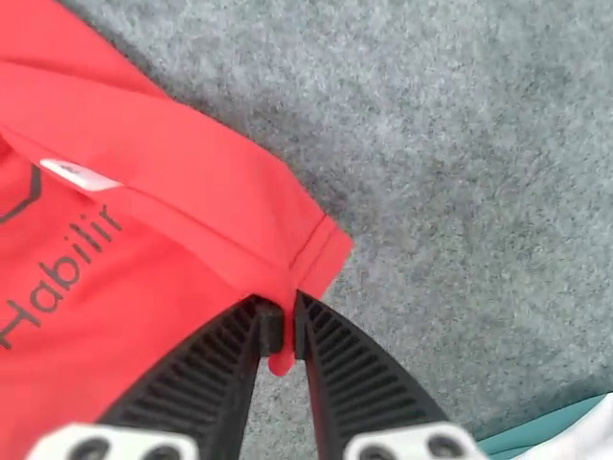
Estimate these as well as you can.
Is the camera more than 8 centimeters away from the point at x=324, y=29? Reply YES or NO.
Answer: YES.
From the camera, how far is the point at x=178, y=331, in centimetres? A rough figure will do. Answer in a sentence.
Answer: Its depth is about 19 centimeters.
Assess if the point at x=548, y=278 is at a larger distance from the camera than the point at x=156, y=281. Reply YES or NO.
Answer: YES.
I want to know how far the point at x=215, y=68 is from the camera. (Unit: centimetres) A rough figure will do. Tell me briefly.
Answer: About 18 centimeters.
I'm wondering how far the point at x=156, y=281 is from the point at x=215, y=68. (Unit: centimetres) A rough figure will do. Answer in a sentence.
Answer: That's roughly 9 centimeters.
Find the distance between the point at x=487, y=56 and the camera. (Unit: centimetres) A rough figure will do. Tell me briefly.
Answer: Approximately 19 centimeters.
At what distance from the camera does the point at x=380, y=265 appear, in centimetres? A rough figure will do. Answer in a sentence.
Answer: That's 21 centimeters.
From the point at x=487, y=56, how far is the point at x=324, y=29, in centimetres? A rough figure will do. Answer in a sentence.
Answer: I get 7 centimeters.
